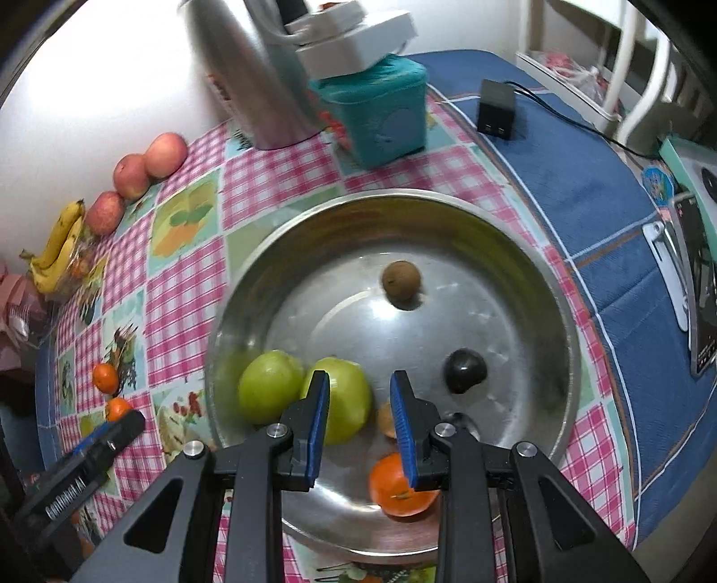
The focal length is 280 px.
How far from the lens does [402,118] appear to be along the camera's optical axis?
0.174 m

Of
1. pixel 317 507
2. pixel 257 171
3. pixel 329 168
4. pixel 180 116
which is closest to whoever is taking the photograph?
pixel 317 507

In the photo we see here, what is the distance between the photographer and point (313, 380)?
0.109 meters

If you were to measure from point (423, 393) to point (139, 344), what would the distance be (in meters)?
0.282

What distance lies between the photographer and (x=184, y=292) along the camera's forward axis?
0.738ft

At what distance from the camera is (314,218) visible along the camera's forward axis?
17.7cm

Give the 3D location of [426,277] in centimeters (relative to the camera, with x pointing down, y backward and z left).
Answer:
(-2.1, -18.1, -4.6)

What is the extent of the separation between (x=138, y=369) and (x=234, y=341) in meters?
0.157

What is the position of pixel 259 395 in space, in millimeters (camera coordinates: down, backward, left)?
(51, -148, 57)

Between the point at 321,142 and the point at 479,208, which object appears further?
the point at 321,142

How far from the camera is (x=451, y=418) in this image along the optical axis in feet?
0.465

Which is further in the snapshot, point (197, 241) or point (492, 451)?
point (197, 241)

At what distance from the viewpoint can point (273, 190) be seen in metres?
0.236

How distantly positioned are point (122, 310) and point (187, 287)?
0.129 meters

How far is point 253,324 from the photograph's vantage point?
0.603 ft

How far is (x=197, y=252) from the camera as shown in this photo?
235 mm

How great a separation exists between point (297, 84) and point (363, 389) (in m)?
0.271

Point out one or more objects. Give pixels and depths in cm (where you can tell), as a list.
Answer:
- small tan fruit (386, 419)
- tangerine (400, 486): 11.8 cm
- brown fruit (400, 280): 16.2 cm
- steel bowl (556, 314): 12.7 cm
